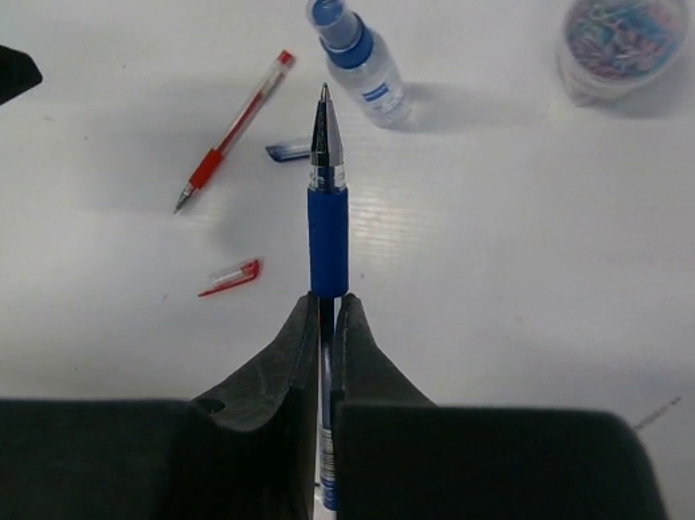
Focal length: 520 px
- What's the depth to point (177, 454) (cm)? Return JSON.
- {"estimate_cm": 3.4}
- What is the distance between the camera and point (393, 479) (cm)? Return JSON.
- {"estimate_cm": 3.1}
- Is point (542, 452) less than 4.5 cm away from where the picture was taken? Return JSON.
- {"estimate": true}
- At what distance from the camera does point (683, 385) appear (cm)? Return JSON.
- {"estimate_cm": 28.9}
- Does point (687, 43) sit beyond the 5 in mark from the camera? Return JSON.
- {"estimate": true}
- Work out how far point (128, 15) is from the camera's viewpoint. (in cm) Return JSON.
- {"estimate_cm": 39.2}
